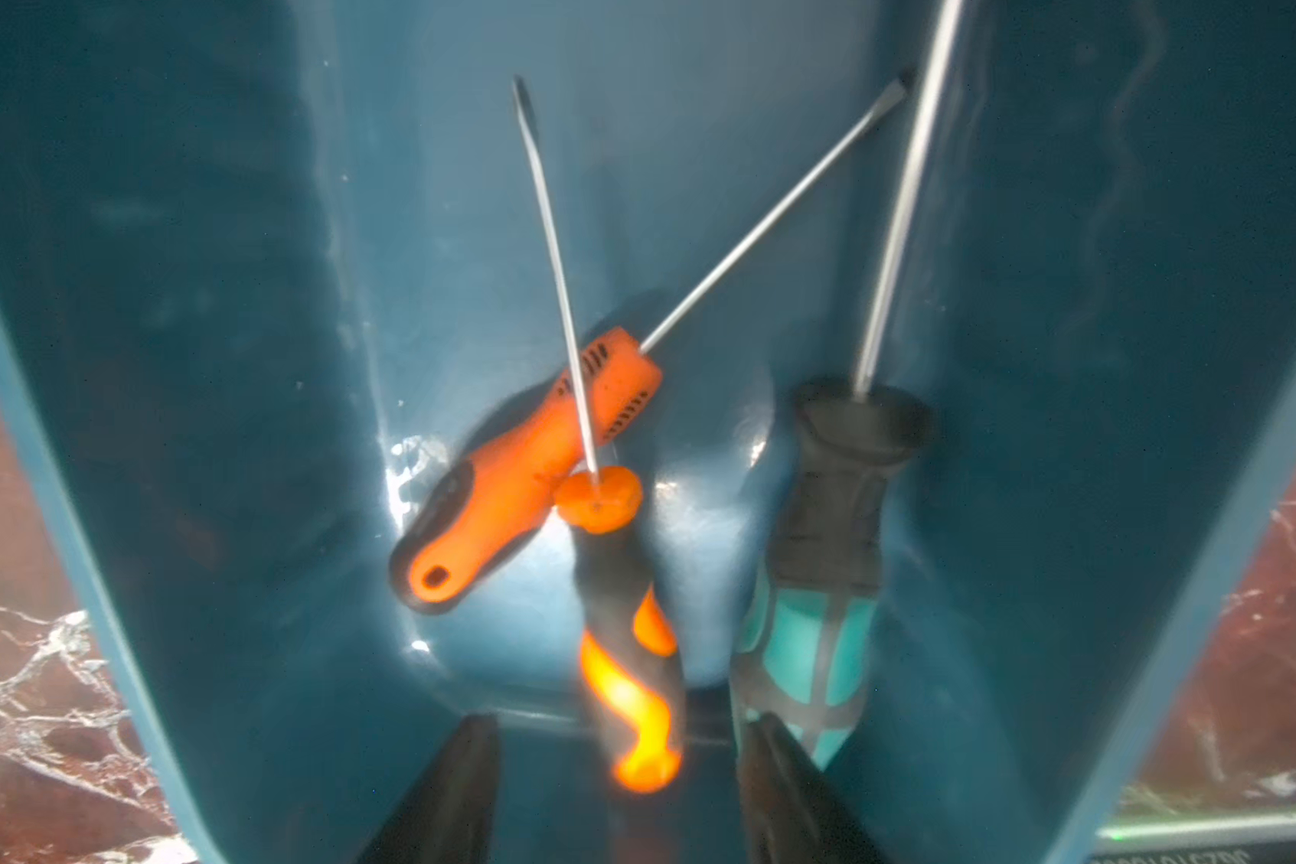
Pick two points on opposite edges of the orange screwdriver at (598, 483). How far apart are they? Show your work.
True size ~ 14.3 cm
Endpoints: (550, 200), (652, 791)
Apparent size = sqrt((652 - 550)**2 + (791 - 200)**2) = 600 px
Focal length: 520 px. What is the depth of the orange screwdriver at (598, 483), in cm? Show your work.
Distance = focal length * true size / apparent size = 520 * 14.3 / 600 = 12.4 cm
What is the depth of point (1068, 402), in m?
0.082
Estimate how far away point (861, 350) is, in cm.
10.7
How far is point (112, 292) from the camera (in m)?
0.081
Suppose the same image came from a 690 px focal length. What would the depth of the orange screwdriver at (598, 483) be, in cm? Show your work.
Distance = focal length * true size / apparent size = 690 * 14.3 / 600 = 16.4 cm
